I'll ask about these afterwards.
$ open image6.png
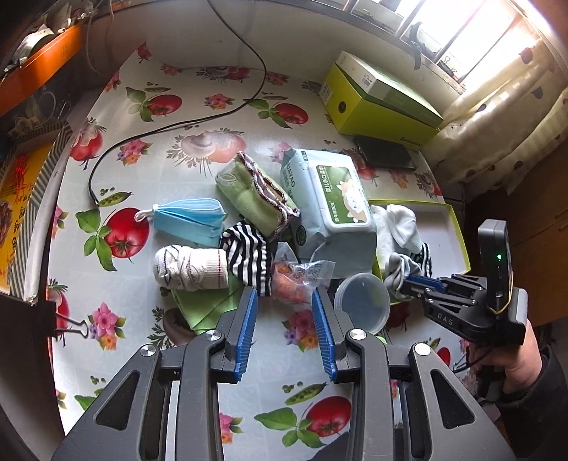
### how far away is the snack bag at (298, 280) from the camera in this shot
22.8 centimetres

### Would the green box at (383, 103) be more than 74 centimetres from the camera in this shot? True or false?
False

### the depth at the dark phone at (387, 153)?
40.5 centimetres

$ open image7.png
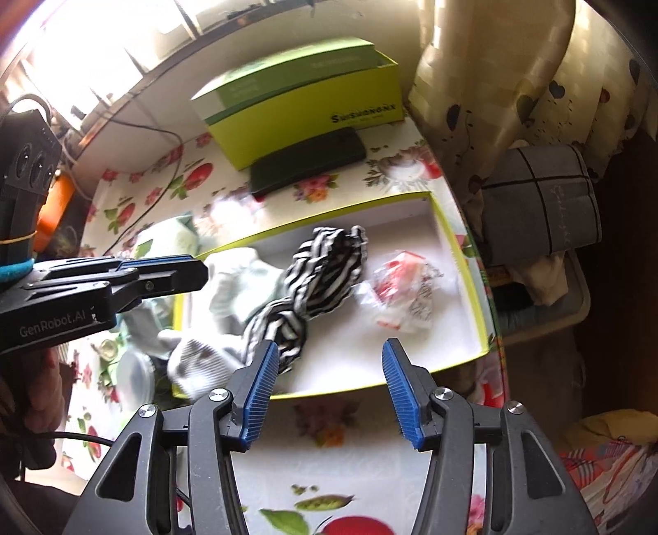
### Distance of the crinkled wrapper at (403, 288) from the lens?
18.3 centimetres

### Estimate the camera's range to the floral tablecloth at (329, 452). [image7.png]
18.0 centimetres

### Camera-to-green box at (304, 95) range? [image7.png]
26.4 centimetres

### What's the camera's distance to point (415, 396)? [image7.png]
7.5 centimetres

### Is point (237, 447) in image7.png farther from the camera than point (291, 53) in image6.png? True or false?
False

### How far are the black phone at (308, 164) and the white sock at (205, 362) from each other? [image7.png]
26.0 centimetres

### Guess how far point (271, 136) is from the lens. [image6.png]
33.9 centimetres

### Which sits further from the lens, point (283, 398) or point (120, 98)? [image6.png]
Point (120, 98)

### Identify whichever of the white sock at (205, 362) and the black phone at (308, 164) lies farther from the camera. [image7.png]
The black phone

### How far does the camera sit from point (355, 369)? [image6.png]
6.5 centimetres

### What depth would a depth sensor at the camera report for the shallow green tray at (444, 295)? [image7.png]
20.2 centimetres

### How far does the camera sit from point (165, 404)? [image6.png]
5.6 centimetres

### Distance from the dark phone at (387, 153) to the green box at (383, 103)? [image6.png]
11.7 centimetres

